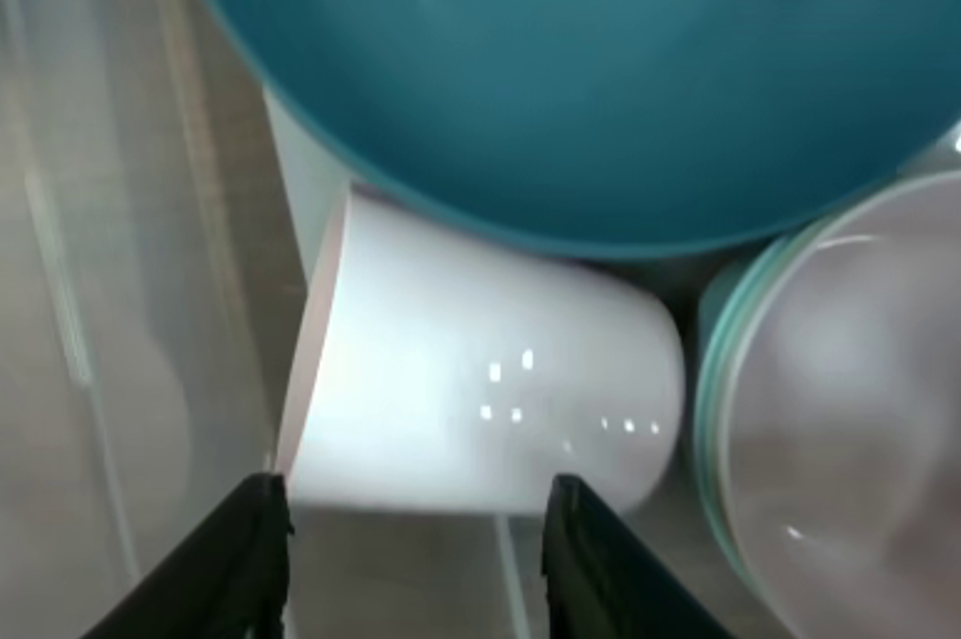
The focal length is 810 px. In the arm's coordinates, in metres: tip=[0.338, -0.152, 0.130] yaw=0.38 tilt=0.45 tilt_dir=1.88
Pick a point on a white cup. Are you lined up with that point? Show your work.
White cup: pixel (489, 375)
Going straight down, the gripper lands at: (406, 398)
Gap right in the picture ≈ 0.017 m
Gap up in the picture ≈ 0.004 m
Picture right, in the arm's axes = (cos(yaw), sin(yaw)) = (cos(0.38), sin(0.38)) = (0.929, 0.371)
Picture up, in the arm's axes = (-sin(yaw), cos(yaw)) = (-0.371, 0.929)
Move = gap right · picture right + gap up · picture up = 0.017 · (0.929, 0.371) + 0.004 · (-0.371, 0.929) = (0.014, 0.010) m
Goal = tip + move = (0.338, -0.152) + (0.014, 0.010) = (0.352, -0.142) m
Distance to move = √(0.014² + 0.010²) = 0.017 m
Lined up (within 0.02 m)? 0.017 < 0.02, so yes
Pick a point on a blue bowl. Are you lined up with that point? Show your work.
Blue bowl: pixel (627, 6)
Going straight down, the gripper lands at: (406, 398)
Gap right in the picture ≈ 0.060 m
Gap up in the picture ≈ 0.094 m
Picture right, in the arm's axes = (cos(yaw), sin(yaw)) = (cos(0.38), sin(0.38)) = (0.929, 0.371)
Picture up, in the arm's axes = (-sin(yaw), cos(yaw)) = (-0.371, 0.929)
Move = gap right · picture right + gap up · picture up = 0.060 · (0.929, 0.371) + 0.094 · (-0.371, 0.929) = (0.021, 0.110) m
Goal = tip + move = (0.338, -0.152) + (0.021, 0.110) = (0.359, -0.042) m
Distance to move = √(0.021² + 0.110²) = 0.112 m
Lined up (within 0.02 m)? 0.112 ≥ 0.02, so no
